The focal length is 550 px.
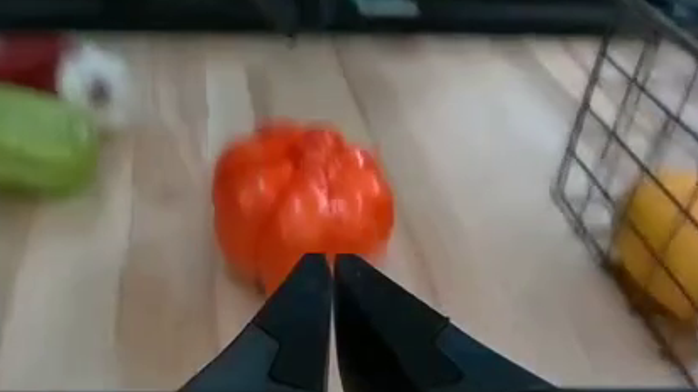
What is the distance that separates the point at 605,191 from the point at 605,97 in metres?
0.131

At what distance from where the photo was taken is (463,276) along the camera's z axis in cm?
27.2

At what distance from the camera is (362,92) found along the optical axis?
38.8 cm

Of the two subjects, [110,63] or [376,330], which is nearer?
[376,330]

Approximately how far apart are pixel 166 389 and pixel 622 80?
409mm

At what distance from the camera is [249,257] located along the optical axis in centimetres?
22.0

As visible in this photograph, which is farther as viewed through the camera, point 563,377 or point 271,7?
point 563,377

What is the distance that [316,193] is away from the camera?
0.218 meters

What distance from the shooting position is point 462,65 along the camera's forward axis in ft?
1.439

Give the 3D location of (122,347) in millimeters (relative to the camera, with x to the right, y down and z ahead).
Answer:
(-91, 61, 214)

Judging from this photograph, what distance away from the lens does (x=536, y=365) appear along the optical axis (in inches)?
9.47

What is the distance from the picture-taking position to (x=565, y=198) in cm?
32.7

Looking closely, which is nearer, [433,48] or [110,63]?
[110,63]

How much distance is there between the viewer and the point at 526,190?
0.330 m

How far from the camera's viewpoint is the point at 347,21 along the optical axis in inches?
17.34

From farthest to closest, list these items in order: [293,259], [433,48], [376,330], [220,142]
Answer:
[433,48] > [220,142] > [293,259] > [376,330]

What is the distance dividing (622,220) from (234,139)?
20.9 cm

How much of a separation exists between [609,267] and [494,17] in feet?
0.844

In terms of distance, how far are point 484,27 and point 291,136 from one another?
29.5 cm

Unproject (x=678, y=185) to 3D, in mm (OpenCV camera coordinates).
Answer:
(145, -5, 259)

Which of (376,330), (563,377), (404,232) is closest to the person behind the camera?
(376,330)

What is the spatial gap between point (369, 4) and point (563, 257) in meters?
0.259

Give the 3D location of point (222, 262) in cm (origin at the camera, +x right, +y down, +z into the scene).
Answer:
(-6.0, 3.1, 25.5)
